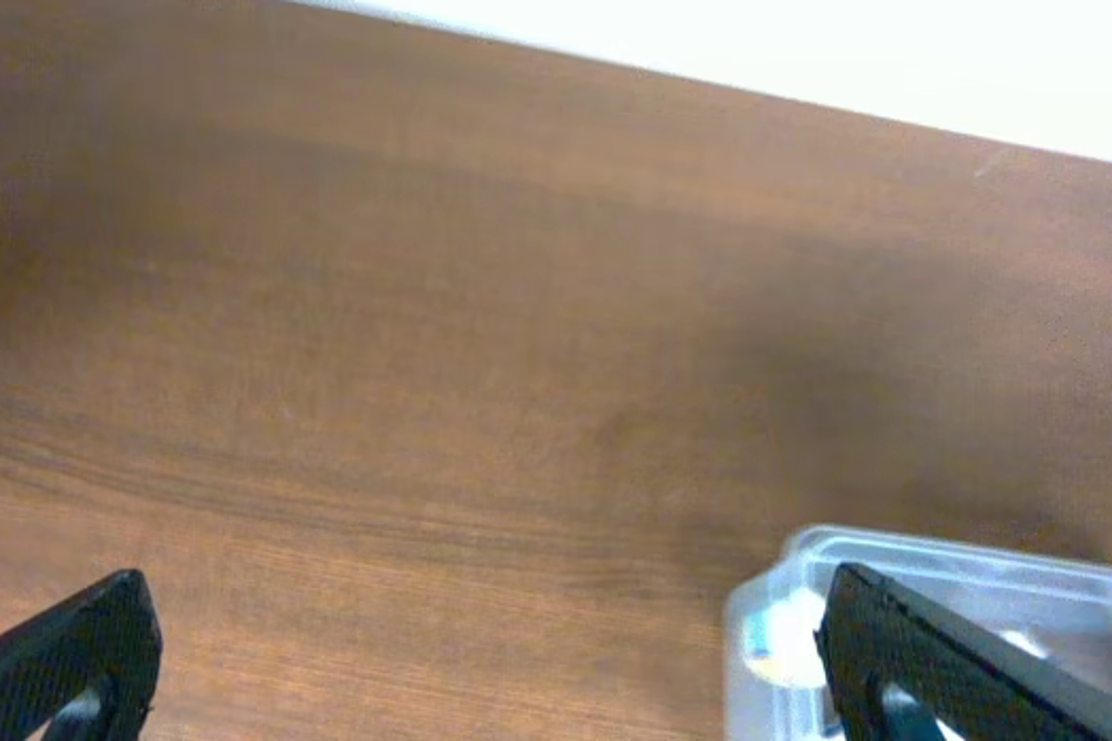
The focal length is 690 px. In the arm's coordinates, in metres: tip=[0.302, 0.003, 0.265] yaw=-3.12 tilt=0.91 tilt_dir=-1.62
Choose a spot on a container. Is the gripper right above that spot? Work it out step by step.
Container: at (983, 580)
Spot straight below the gripper: (438, 668)
Offset right in the picture ≈ 0.254 m
Offset up in the picture ≈ 0.038 m
Picture right, in the arm's axes = (cos(yaw), sin(yaw)) = (cos(-3.12), sin(-3.12)) = (-1.000, -0.022)
Picture up, in the arm's axes = (-sin(yaw), cos(yaw)) = (0.022, -1.000)
Move = offset right × picture right + offset up × picture up = 0.254 × (-1.000, -0.022) + 0.038 × (0.022, -1.000) = (-0.253, -0.044) m
Goal = tip + move = (0.302, 0.003) + (-0.253, -0.044) = (0.049, -0.041) m
Distance to move = √((-0.253)² + (-0.044)²) = 0.257 m
Lined up (within 0.02 m)? 0.257 ≥ 0.02, so no
